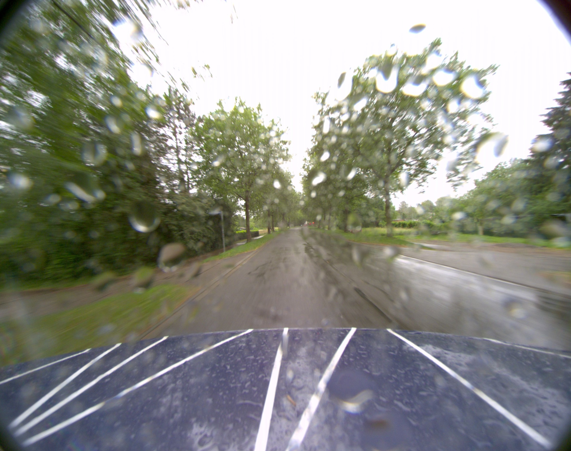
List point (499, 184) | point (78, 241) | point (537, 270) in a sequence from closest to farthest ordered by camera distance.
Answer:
point (537, 270)
point (78, 241)
point (499, 184)

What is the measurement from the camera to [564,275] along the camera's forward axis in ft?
19.8

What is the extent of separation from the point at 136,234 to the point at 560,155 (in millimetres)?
52385

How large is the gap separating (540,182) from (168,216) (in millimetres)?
45324

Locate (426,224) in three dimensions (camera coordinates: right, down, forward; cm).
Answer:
(2694, -72, 3866)

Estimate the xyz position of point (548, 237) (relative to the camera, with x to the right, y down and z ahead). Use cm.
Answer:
(2505, 98, 1920)

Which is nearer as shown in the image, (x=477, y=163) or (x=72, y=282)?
(x=72, y=282)

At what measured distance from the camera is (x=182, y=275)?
8958 millimetres

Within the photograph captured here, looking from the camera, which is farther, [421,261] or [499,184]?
[499,184]

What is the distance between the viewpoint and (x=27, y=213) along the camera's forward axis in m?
10.3

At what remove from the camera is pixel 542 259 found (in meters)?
10.1

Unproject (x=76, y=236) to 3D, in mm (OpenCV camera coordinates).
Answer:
(-14479, 585, 13793)

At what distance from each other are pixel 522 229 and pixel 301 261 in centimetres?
2969

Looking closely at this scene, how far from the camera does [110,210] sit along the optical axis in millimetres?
12867

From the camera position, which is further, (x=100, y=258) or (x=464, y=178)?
(x=464, y=178)

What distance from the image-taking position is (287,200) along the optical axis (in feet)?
123

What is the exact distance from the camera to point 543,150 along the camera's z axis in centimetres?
2657

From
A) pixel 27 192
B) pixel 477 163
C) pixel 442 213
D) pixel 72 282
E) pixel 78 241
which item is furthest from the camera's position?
pixel 442 213

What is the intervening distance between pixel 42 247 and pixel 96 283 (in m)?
3.14

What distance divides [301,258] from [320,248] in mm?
4109

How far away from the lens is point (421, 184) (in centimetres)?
1448

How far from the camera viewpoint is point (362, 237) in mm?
18054

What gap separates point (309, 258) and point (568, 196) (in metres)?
37.4
